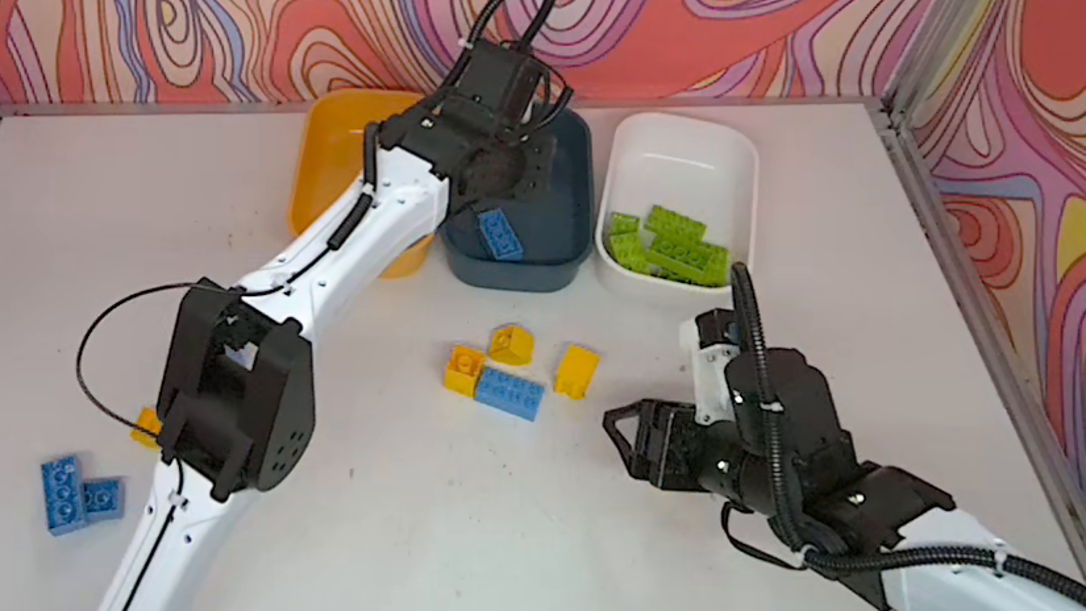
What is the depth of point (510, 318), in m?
1.039
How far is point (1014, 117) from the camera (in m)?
1.067
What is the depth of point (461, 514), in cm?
90.2
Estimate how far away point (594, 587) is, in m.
0.862
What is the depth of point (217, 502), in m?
0.632
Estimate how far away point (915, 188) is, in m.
1.207
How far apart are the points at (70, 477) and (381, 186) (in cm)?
43.5
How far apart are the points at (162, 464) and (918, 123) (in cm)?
109.2
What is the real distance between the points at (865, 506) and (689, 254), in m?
0.436
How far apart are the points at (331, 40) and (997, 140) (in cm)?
79.2
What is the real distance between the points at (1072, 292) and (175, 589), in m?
0.907
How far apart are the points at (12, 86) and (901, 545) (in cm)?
111.7
